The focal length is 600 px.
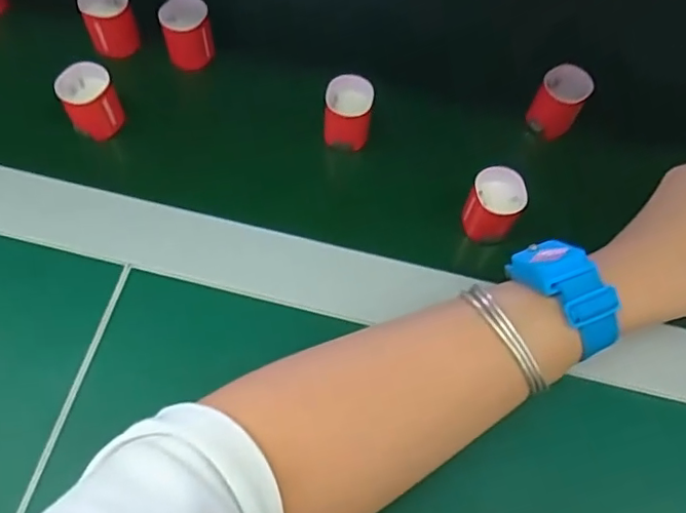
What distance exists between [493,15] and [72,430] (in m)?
0.520

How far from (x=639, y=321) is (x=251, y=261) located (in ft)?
0.693

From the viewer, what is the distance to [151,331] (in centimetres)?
31.4

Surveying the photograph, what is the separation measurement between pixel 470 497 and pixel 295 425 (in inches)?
3.84

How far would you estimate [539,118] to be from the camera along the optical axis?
380 mm

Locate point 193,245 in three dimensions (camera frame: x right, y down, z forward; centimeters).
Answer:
(-8.4, -0.6, 33.6)

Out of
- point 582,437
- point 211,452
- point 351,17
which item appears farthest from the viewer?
point 351,17

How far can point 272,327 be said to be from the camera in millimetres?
326

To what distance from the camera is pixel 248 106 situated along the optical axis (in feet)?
1.624

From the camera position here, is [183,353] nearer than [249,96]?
Yes

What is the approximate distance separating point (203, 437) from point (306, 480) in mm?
47

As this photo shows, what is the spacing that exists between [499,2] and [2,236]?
48.4cm

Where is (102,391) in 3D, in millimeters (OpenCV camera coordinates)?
(-120, 67, 300)

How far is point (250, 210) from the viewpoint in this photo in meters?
0.513

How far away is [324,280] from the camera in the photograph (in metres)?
0.330

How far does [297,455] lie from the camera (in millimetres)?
238

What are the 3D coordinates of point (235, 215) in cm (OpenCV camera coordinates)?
(-9.1, -3.5, 51.1)

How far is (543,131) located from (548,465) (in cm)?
20.5

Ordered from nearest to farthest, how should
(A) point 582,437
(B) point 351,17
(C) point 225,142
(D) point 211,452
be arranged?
1. (D) point 211,452
2. (A) point 582,437
3. (C) point 225,142
4. (B) point 351,17

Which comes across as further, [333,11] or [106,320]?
[333,11]

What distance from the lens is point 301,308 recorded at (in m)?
0.327

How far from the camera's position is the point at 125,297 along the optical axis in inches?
12.54

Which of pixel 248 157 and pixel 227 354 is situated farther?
pixel 248 157
